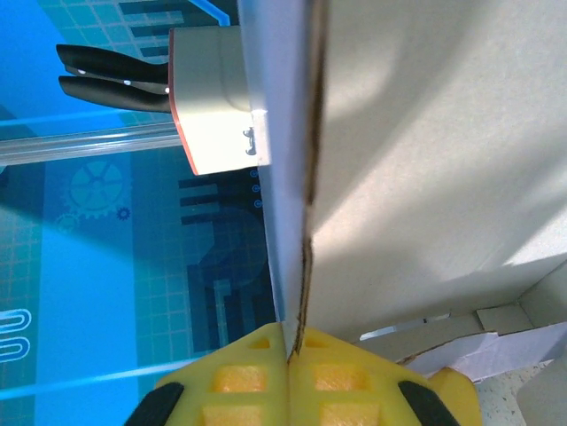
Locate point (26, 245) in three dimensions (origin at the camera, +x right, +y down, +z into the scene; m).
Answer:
(-0.546, 0.061, 0.725)

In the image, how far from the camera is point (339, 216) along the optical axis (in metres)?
0.080

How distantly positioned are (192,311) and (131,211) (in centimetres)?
25.9

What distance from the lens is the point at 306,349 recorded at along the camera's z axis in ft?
0.252

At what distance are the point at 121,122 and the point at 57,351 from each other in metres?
0.485

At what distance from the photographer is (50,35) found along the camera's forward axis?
1.747 ft

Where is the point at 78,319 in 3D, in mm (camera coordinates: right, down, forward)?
(-414, 205, 690)

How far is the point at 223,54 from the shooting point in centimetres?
34.9

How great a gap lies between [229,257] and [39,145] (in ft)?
1.595

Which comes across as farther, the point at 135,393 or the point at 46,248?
the point at 46,248

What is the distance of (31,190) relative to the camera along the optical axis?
2.493 feet

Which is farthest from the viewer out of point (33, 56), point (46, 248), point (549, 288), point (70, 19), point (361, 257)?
point (46, 248)

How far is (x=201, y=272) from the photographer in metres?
0.729

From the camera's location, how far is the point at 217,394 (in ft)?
0.199

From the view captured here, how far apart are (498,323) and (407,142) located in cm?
13.7

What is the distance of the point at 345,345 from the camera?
0.078m

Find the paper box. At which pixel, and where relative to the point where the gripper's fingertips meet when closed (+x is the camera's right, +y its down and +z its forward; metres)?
[425, 160], offset (0.028, -0.046, -0.022)

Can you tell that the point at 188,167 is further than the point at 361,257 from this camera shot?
Yes
